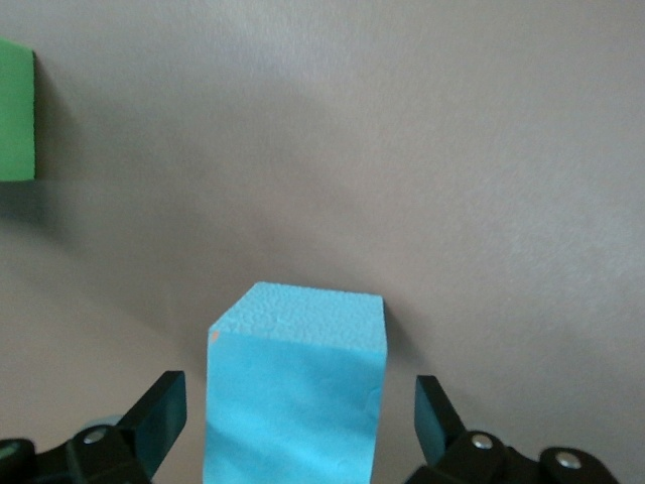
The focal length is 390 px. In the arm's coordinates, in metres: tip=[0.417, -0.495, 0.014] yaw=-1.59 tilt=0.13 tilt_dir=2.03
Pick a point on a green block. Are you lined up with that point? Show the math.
Green block: at (23, 116)
Spot straight below the gripper: (301, 394)
Error right in the picture ≈ -0.129 m
Error up in the picture ≈ 0.121 m
Picture right, in the arm's axes = (cos(yaw), sin(yaw)) = (cos(-1.59), sin(-1.59)) = (-0.019, -1.000)
Picture up, in the arm's axes = (-sin(yaw), cos(yaw)) = (1.000, -0.019)
Move = error right * picture right + error up * picture up = -0.129 * (-0.019, -1.000) + 0.121 * (1.000, -0.019) = (0.123, 0.127) m
Target = tip + move = (0.417, -0.495) + (0.123, 0.127) = (0.540, -0.368) m
Distance to move = sqrt(0.123^2 + 0.127^2) = 0.177 m
Lined up (within 0.02 m)? 0.177 >= 0.02, so no
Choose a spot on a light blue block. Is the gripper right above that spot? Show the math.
Light blue block: at (296, 353)
Spot straight below the gripper: (301, 394)
Error right in the picture ≈ 0.007 m
Error up in the picture ≈ 0.035 m
Picture right, in the arm's axes = (cos(yaw), sin(yaw)) = (cos(-1.59), sin(-1.59)) = (-0.019, -1.000)
Picture up, in the arm's axes = (-sin(yaw), cos(yaw)) = (1.000, -0.019)
Move = error right * picture right + error up * picture up = 0.007 * (-0.019, -1.000) + 0.035 * (1.000, -0.019) = (0.035, -0.008) m
Target = tip + move = (0.417, -0.495) + (0.035, -0.008) = (0.452, -0.503) m
Distance to move = sqrt(0.035^2 + (-0.008)^2) = 0.036 m
Lined up (within 0.02 m)? 0.036 >= 0.02, so no
